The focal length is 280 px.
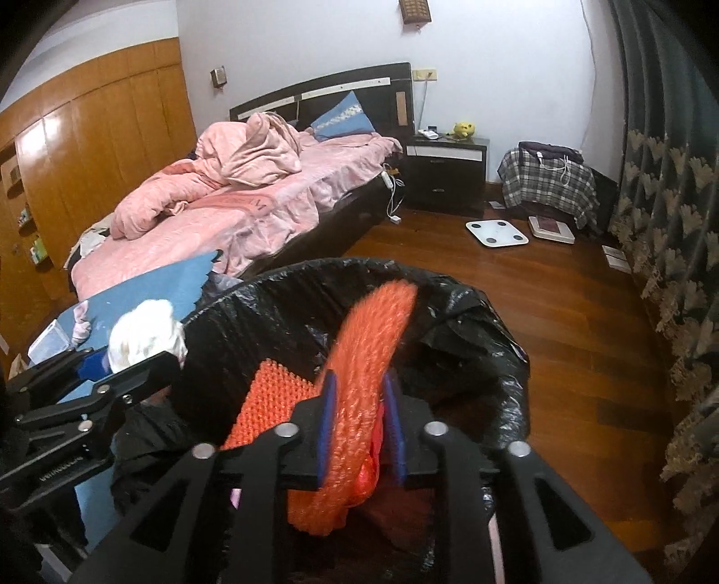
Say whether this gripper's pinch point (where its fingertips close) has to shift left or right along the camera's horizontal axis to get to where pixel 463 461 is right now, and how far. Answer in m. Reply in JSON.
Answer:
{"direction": "right", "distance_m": 0.027}

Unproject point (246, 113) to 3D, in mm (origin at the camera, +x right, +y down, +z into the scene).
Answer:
(-1141, -1940, 2103)

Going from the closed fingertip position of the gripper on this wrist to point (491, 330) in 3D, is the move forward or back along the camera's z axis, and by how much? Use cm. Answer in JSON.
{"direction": "forward", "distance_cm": 5.8}

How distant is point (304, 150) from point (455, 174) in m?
0.91

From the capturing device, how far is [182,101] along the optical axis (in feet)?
7.21

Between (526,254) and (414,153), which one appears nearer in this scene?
(526,254)

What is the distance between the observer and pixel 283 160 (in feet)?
3.32

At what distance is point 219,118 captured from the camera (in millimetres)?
2323

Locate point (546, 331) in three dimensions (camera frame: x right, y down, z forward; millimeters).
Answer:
(675, 89, 832)

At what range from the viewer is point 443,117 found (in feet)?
4.91

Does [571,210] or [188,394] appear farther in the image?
[571,210]

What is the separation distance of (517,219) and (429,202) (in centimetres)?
58.1

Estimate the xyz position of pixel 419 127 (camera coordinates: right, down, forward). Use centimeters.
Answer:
(42.3, -126.6, 162.5)

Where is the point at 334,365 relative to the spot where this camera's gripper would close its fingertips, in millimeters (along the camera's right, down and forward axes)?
(-14, -7, 8)

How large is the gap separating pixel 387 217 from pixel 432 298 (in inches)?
58.60

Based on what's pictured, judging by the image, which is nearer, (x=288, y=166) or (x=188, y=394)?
(x=188, y=394)

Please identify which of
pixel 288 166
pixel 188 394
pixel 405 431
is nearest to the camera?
pixel 405 431

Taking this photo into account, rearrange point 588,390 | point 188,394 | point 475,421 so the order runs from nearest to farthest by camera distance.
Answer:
1. point 475,421
2. point 188,394
3. point 588,390

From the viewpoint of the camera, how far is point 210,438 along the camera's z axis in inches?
9.01

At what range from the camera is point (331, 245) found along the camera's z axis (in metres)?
1.24

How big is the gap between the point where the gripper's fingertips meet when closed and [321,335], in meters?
0.22

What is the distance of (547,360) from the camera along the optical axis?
0.75m

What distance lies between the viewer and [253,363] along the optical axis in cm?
30.7

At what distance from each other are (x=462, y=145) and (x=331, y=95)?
114.0cm

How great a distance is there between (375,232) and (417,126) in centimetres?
93.2

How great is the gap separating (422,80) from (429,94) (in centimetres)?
11.7

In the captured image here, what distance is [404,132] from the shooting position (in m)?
1.64
